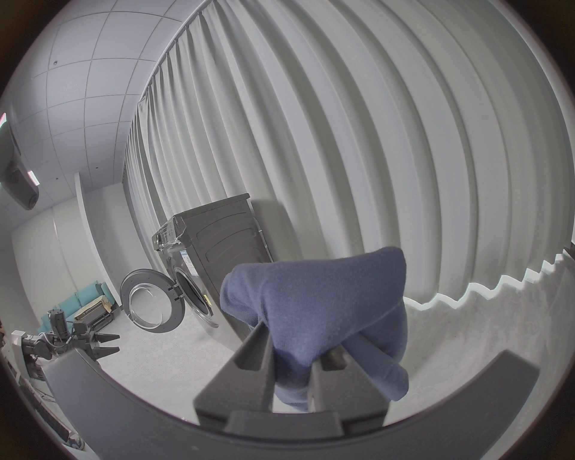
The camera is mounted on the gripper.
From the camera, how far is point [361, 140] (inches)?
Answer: 22.1in.
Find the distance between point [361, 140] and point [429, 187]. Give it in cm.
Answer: 35.6cm.
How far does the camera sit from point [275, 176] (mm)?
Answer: 801mm.
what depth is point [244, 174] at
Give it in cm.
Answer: 87.5cm.
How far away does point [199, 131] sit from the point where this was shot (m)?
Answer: 1.000m.
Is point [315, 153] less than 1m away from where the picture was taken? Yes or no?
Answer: Yes.
